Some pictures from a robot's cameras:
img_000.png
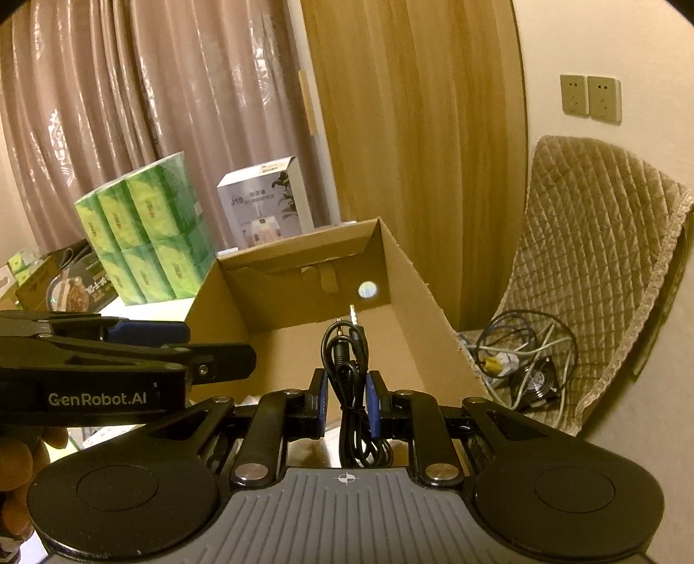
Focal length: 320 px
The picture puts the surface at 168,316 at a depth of 21.2 in.
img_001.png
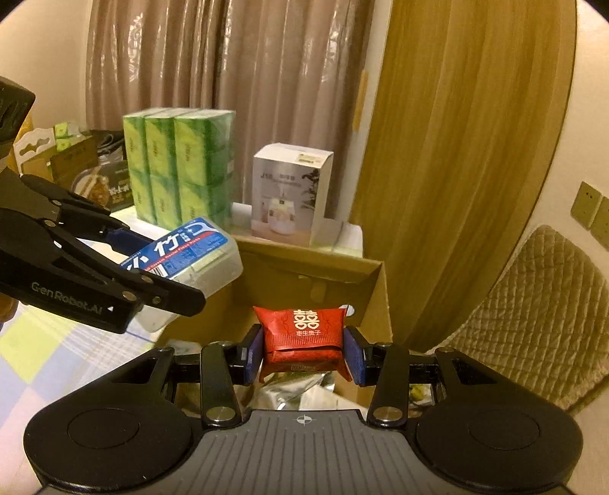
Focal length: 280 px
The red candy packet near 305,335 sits 5.2 in from the camera.
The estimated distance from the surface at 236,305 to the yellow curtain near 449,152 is 22.2 in.
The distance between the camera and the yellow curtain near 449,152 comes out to 22.1 in.
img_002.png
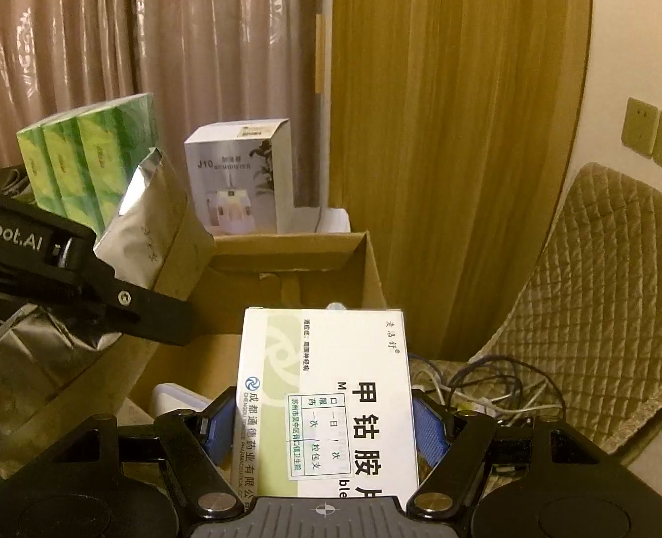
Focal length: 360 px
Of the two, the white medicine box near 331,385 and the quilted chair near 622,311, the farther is the quilted chair.
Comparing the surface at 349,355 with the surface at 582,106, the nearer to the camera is the surface at 349,355.
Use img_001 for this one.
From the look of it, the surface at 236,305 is 17.5 in from the camera.
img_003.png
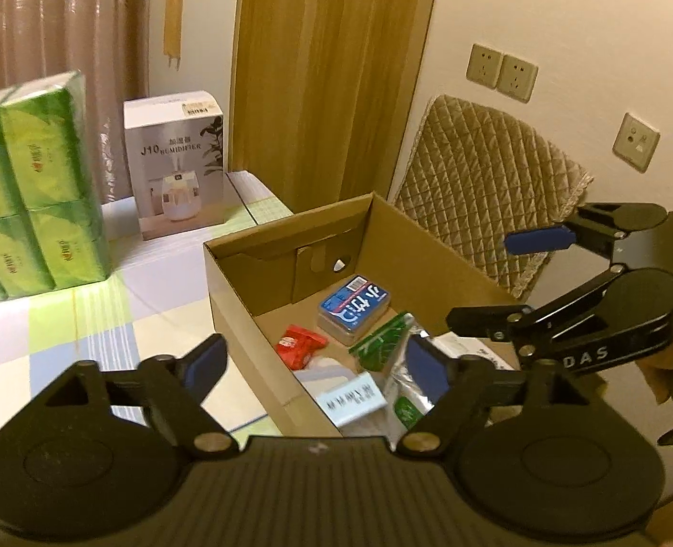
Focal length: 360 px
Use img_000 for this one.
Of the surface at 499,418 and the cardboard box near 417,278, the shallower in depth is the surface at 499,418.
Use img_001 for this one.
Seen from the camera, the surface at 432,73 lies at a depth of 18.3 in.
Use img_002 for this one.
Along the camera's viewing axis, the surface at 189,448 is 2.7 in out.
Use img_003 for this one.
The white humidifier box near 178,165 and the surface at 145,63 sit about 38.9 in from each other.
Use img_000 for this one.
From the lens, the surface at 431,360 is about 10.7 in away.
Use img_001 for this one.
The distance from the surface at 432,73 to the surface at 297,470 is 26.6 in.
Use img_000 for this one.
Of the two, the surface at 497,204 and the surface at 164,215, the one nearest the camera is the surface at 164,215.
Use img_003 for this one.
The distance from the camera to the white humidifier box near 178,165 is 16.9 in.
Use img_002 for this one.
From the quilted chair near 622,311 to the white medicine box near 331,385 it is 21.1 in.
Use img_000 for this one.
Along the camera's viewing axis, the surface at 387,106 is 23.5 in out.
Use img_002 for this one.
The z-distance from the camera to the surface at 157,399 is 10.8 in.
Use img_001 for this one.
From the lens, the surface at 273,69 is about 46.8 in away.
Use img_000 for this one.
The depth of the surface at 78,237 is 55.1 in.
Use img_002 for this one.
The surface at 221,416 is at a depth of 4.1 in.
